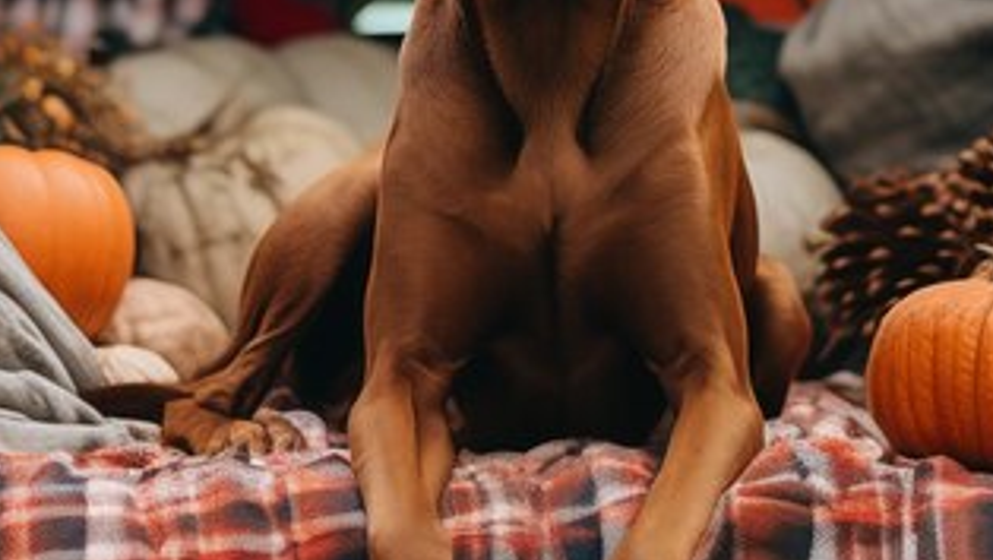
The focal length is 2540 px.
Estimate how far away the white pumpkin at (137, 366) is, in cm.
404.3
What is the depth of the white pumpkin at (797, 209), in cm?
460.9
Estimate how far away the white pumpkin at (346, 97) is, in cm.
498.8
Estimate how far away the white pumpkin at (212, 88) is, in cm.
484.0
